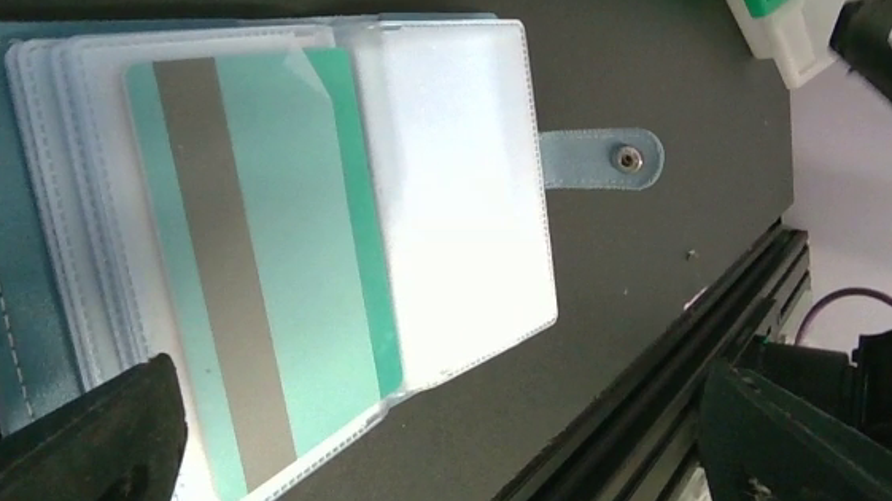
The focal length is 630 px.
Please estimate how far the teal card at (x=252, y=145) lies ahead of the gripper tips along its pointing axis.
43 millimeters
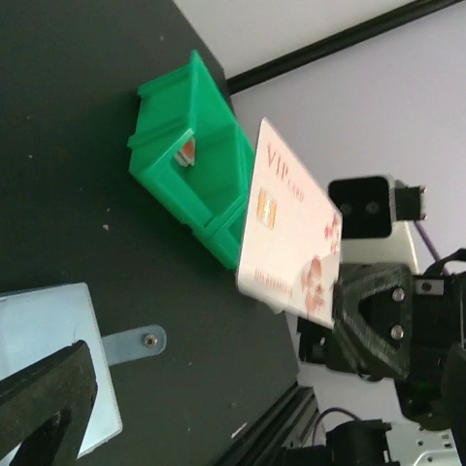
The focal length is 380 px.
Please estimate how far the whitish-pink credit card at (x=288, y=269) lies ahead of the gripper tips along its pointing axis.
43 millimeters
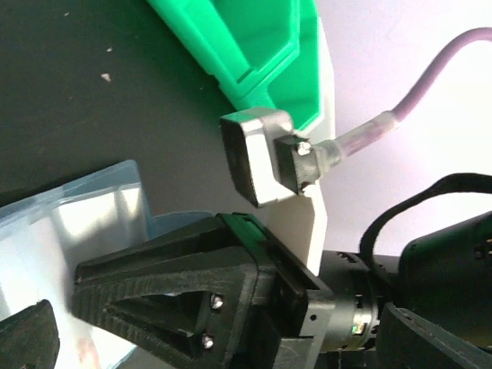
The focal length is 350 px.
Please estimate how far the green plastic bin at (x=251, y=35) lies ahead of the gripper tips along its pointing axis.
273 millimeters
